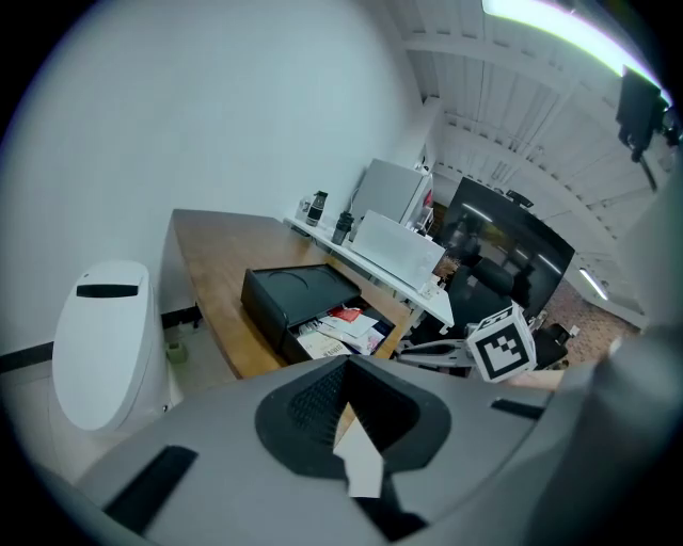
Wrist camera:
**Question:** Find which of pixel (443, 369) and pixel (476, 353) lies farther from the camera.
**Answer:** pixel (443, 369)

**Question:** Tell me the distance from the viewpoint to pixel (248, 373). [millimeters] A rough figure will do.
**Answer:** 192 mm

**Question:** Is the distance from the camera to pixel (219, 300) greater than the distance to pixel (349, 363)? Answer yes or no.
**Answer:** yes

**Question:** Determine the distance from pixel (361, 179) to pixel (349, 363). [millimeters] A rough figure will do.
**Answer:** 1691 mm

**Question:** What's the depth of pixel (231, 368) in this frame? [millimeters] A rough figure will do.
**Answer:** 200 mm

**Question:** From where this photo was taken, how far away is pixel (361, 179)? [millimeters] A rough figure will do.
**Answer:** 1451 mm

